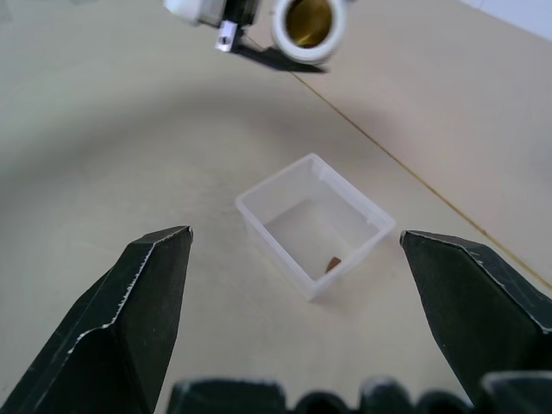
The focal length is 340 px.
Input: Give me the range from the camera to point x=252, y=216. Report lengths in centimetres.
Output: I'd estimate 26.9 cm.
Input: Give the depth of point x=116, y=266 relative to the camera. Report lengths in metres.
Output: 0.070 m, roughly.
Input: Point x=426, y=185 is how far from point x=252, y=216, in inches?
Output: ~6.9 in
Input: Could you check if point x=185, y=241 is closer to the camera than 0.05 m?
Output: no
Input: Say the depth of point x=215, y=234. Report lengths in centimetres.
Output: It's about 28.1 cm away.
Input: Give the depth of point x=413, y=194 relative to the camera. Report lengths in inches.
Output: Close to 12.5 in.
